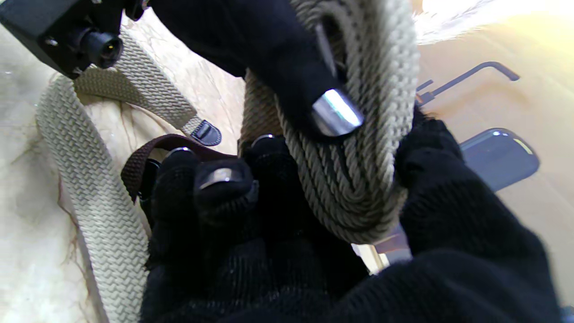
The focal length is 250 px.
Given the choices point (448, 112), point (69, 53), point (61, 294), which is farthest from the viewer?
point (448, 112)

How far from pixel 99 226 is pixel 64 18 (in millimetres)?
123

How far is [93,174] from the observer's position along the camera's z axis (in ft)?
0.577

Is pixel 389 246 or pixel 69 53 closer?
pixel 69 53

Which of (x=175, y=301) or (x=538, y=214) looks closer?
(x=175, y=301)

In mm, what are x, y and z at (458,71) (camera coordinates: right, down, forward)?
(300, -159, 426)

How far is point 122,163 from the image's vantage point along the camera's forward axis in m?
0.227

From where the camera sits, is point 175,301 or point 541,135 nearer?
point 175,301

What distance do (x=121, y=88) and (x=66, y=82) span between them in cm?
7.3

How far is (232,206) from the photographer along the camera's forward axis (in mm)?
75

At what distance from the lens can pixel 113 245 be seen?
15.8 cm

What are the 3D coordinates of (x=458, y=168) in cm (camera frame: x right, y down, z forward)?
(4.6, 0.2, 6.6)

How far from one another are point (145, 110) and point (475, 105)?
47.7cm

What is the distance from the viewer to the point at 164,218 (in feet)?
0.276

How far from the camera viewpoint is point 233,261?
7.2cm

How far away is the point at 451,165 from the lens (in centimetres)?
6.7

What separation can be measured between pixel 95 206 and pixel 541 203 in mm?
460

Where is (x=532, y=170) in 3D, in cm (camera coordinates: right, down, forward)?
(31.5, 1.2, 30.9)

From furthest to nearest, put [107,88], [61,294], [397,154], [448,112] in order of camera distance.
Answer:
[448,112] → [107,88] → [61,294] → [397,154]

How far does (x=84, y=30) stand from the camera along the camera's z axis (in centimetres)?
11.1

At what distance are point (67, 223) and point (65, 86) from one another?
0.098m

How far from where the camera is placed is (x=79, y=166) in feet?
0.575

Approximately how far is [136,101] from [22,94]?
0.094 meters
